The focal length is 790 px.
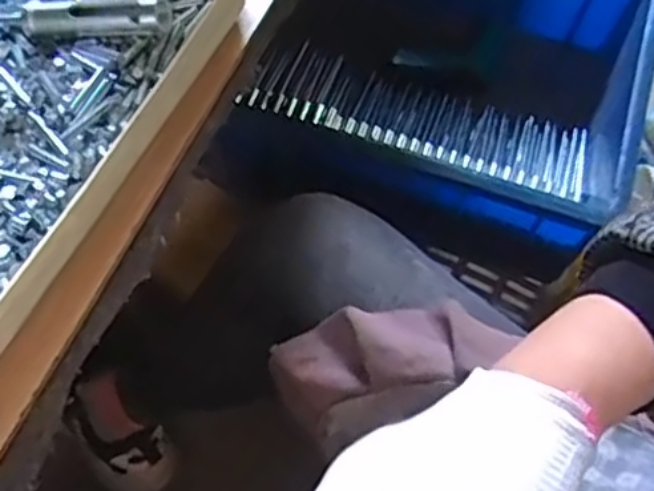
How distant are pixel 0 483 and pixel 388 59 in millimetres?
628

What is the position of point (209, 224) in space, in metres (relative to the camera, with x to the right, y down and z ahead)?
(-0.124, -0.023, 0.824)

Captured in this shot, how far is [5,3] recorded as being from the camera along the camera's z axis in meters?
0.420

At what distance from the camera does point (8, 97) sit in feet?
1.180

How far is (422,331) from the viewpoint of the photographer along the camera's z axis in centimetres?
50.4

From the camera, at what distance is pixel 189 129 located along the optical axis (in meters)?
0.400

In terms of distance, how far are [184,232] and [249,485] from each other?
0.939ft

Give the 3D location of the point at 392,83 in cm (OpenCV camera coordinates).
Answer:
(6.7, -16.6, 80.5)

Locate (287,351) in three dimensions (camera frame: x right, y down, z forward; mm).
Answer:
(-27, 72, 530)

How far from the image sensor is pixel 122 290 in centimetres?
36.3

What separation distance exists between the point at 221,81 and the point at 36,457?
21.3 centimetres

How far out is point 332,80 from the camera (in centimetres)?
77.5

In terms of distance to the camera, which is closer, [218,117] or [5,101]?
[5,101]

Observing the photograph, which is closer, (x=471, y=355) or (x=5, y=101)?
(x=5, y=101)

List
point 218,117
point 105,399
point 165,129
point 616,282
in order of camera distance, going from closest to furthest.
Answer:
point 616,282
point 165,129
point 218,117
point 105,399

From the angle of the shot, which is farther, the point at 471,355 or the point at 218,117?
the point at 471,355

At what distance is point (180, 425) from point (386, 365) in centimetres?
42.8

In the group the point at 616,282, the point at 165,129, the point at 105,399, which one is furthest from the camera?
the point at 105,399

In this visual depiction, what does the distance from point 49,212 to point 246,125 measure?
15.39 inches

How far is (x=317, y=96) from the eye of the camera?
747 mm

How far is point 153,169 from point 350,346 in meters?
0.193

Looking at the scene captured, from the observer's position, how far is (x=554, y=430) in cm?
27.9

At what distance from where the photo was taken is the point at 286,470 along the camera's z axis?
2.833 feet
